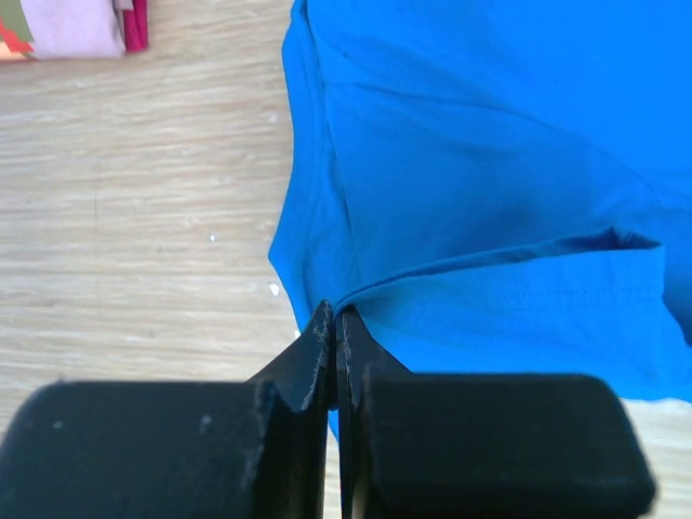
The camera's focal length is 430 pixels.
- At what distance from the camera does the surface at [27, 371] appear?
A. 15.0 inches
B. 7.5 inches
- A
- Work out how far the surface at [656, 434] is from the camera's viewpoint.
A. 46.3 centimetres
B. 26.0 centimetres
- B
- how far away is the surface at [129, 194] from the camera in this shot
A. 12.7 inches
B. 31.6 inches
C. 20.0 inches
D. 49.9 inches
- A
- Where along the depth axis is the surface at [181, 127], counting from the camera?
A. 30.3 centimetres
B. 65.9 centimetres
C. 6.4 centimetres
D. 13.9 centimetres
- A
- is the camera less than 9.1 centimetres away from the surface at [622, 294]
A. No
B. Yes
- A
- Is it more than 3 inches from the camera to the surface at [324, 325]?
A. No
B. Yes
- B
